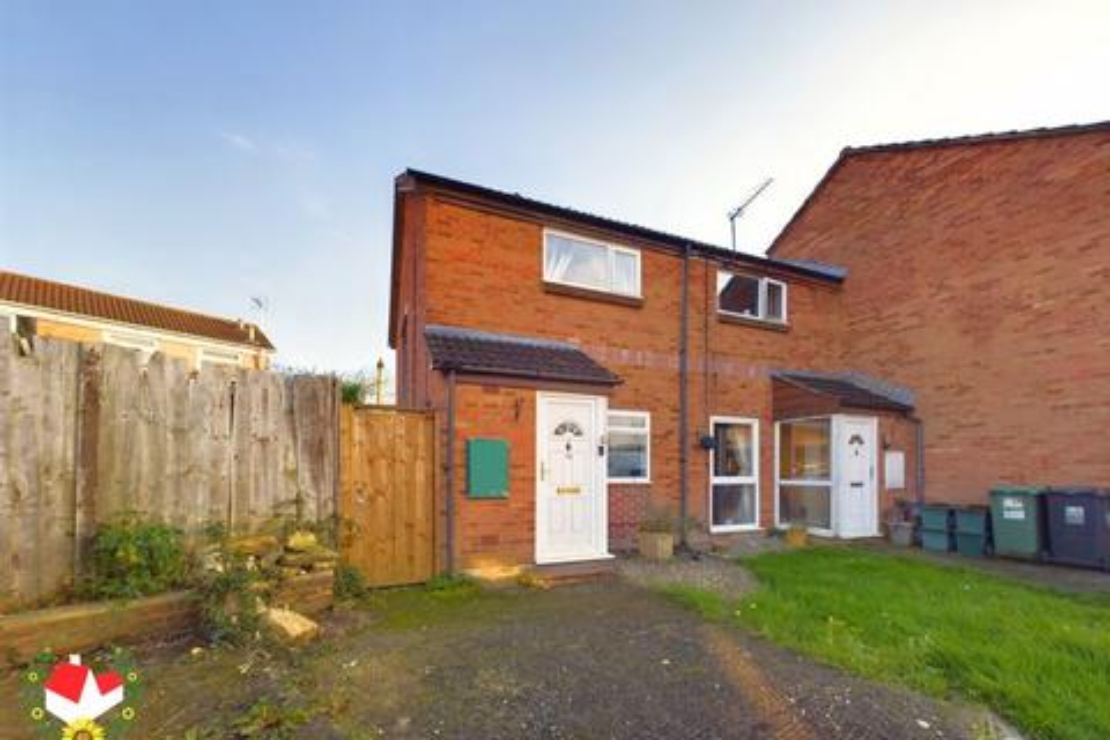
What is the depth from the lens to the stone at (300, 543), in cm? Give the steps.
Edge pixels: (286, 541), (319, 542)
True size across the line of sight: about 33.1 cm
Size in pixels = sqrt((319 - 286)^2 + (542 - 541)^2) = 33 px
Focal length: about 570 px
Depth = focal length * true size / size in pixels = 570 * 33.1 / 33 = 571.7 cm
